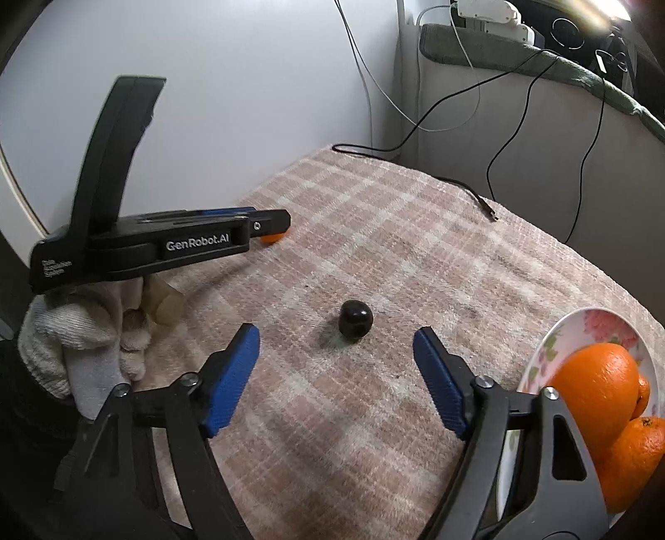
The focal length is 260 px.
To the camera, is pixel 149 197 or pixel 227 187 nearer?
pixel 149 197

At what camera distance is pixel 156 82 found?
0.08m

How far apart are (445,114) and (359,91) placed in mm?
182

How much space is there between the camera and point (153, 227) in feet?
0.30

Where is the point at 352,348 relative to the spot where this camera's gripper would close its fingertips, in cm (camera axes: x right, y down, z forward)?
(1.0, 1.8, 2.6)

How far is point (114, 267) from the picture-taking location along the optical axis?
7.6 centimetres

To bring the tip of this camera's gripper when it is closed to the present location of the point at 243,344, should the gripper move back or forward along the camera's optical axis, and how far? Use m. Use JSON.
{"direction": "back", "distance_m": 0.036}

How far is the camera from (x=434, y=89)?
388mm

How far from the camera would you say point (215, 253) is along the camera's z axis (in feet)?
0.39

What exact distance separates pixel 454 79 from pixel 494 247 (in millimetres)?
368

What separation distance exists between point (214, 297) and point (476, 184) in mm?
518

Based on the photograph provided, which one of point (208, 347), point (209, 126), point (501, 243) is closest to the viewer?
point (208, 347)

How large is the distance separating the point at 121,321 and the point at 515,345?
0.817 feet

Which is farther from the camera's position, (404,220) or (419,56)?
(419,56)

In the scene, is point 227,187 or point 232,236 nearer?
point 232,236

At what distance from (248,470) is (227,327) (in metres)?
0.10

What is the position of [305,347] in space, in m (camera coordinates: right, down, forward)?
(-0.019, 0.054, 0.158)

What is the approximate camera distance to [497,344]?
0.461 feet

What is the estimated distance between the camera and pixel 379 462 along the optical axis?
106 millimetres

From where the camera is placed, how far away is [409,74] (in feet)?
1.30

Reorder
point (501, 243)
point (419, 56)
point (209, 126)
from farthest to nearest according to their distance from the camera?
point (419, 56), point (209, 126), point (501, 243)

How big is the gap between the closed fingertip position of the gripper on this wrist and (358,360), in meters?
0.03

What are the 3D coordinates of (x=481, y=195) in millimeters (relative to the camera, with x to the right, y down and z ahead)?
(313, -144, 470)

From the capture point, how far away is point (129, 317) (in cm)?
11.4

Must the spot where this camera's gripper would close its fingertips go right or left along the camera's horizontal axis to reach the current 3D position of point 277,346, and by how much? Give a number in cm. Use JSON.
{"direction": "left", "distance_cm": 3.8}

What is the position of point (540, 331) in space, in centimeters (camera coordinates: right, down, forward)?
(15.1, 5.1, 13.8)

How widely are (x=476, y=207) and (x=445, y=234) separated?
58 millimetres
